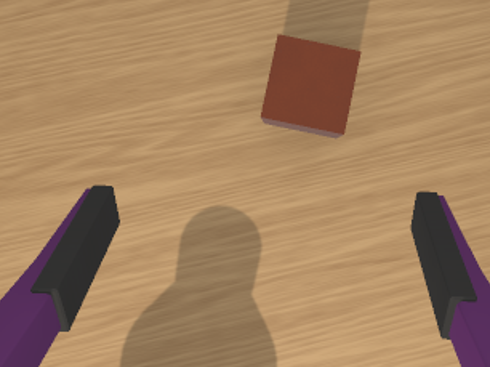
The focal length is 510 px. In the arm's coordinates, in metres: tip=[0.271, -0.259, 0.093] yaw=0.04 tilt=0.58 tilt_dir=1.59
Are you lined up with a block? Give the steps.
Block: pixel (309, 87)
Spot straight below the gripper: (275, 187)
Error right in the picture ≈ 0.016 m
Error up in the picture ≈ 0.048 m
Picture right, in the arm's axes = (cos(yaw), sin(yaw)) = (cos(0.04), sin(0.04)) = (0.999, 0.040)
Picture up, in the arm's axes = (-sin(yaw), cos(yaw)) = (-0.040, 0.999)
Move = error right × picture right + error up × picture up = 0.016 × (0.999, 0.040) + 0.048 × (-0.040, 0.999) = (0.014, 0.049) m
New position = tip + move = (0.271, -0.259) + (0.014, 0.049) = (0.285, -0.210) m
Distance to move = √(0.014² + 0.049²) = 0.051 m
Lined up (within 0.02 m)? 0.051 ≥ 0.02, so no
